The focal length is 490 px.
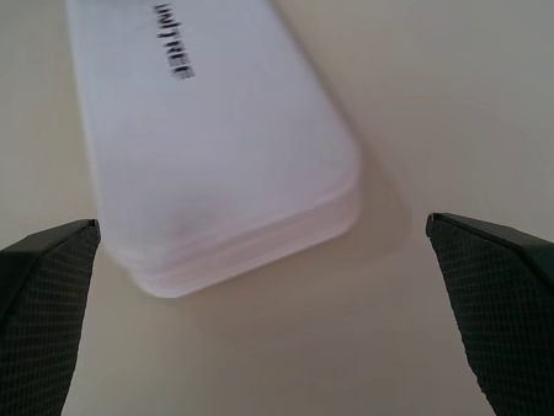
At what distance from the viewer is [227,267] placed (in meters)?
0.151

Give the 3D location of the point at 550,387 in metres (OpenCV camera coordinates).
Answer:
(0.037, 0.024, 0.070)

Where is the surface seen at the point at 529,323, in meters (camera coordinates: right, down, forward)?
(0.036, 0.016, 0.073)

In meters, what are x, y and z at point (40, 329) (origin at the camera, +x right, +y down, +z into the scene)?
(-0.033, 0.017, 0.066)

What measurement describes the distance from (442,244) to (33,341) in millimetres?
78

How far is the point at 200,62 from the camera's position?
0.560 feet

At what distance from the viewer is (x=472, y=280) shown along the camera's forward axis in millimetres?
89

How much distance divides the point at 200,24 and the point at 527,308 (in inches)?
6.01

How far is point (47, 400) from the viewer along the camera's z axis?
0.226 feet

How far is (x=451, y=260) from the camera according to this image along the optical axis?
98 millimetres

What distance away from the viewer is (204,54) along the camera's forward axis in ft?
0.567

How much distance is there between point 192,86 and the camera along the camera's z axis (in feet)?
0.539

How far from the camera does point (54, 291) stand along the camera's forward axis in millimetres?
73

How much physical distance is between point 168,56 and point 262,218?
0.257 ft

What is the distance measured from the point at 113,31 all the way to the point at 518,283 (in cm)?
16.9

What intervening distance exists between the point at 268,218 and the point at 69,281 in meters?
0.066

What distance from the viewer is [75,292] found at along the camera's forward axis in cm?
8.4
